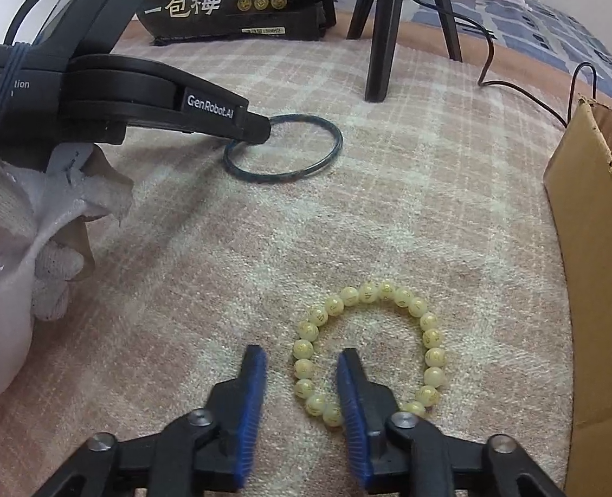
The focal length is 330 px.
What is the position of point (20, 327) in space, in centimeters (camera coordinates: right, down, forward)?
(-11.4, 2.9, 9.5)

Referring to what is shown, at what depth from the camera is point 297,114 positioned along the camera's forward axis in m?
0.210

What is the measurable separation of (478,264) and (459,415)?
68 mm

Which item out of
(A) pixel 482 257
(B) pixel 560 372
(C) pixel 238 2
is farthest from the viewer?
(C) pixel 238 2

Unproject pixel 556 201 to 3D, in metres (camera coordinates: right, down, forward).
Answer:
(0.138, -0.028, 0.145)

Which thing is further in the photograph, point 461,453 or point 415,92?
point 415,92

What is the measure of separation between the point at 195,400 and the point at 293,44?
31.6 centimetres

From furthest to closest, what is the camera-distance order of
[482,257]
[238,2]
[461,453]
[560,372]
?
[238,2], [482,257], [560,372], [461,453]

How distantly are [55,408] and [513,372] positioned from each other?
198 mm

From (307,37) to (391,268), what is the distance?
0.272 m

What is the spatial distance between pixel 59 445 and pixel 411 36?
43.7cm

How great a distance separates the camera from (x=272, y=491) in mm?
91

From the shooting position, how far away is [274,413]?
0.353 ft

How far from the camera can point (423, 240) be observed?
14.6 cm

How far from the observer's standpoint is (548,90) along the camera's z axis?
240 millimetres

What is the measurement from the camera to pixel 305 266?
0.466 ft

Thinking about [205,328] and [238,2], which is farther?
[238,2]

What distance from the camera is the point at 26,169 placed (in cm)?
8.4

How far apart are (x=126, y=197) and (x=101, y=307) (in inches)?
2.22

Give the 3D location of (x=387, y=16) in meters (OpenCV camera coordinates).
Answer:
(0.060, -0.170, 0.196)

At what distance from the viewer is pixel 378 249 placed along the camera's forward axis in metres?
0.145

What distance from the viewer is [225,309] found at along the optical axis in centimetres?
13.2

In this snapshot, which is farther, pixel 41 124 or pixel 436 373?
pixel 436 373
